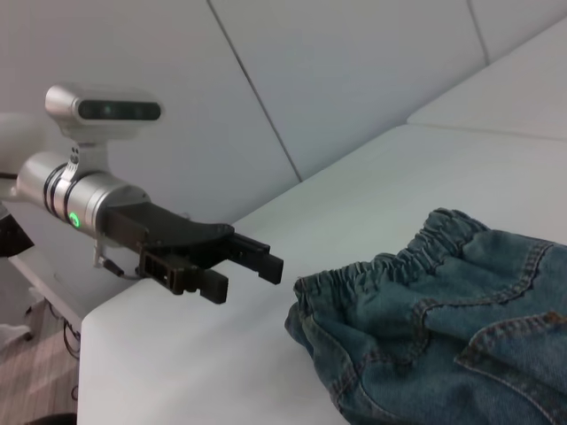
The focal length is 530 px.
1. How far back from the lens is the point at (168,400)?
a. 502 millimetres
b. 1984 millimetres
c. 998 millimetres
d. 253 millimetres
a
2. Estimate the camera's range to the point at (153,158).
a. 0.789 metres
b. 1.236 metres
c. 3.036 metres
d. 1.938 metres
a
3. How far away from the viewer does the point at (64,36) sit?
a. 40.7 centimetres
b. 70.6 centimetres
b
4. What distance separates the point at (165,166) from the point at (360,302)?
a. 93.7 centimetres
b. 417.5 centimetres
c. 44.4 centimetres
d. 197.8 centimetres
c
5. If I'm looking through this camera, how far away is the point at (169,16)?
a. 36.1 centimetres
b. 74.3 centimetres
b
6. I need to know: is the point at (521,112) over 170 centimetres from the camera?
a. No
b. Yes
a
